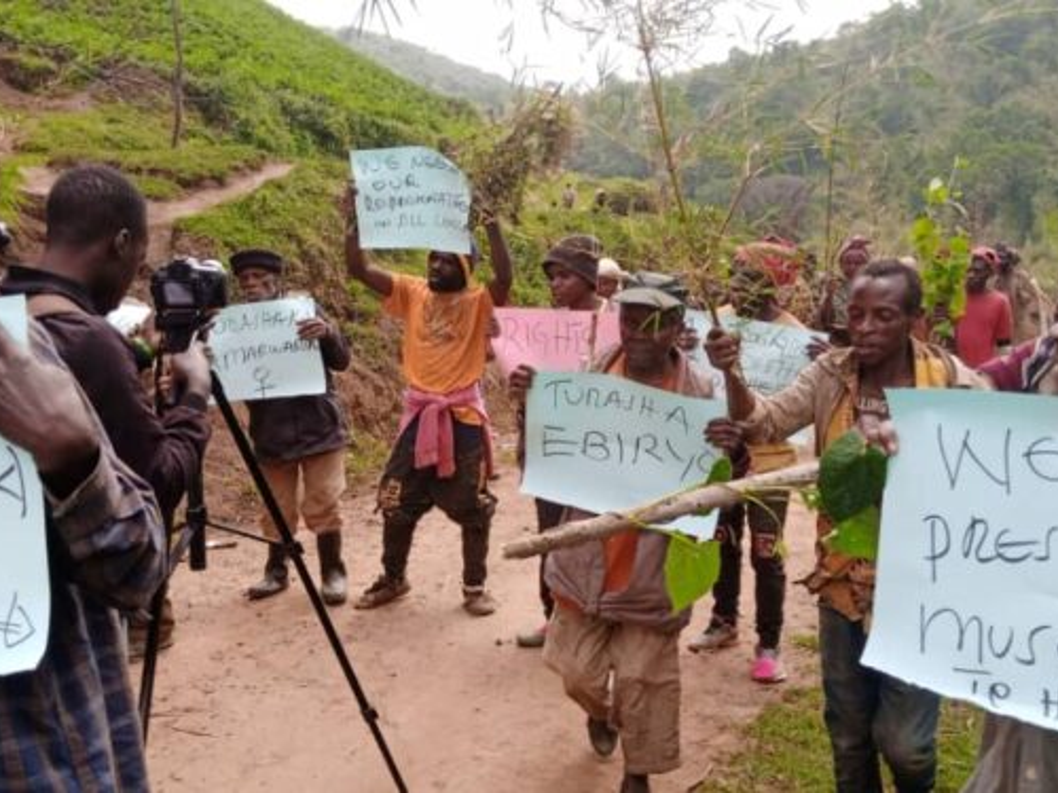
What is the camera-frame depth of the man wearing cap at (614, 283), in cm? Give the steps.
Opposite edges: (610, 257), (610, 304)
True size parallel to the image plane ≈ 28.6 cm
Size in pixels = 304 − 257 = 47 px
Focal length ≈ 1010 px
Distance from the camera = focal length × true size ÷ size in pixels = 1010 × 28.6 ÷ 47 = 614.6 cm
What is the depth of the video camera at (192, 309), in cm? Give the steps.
Opposite edges: (182, 257), (182, 351)
True size parallel to the image plane ≈ 23.3 cm
Size in pixels = 351 − 257 = 94 px
Distance from the camera = focal length × true size ÷ size in pixels = 1010 × 23.3 ÷ 94 = 250.4 cm
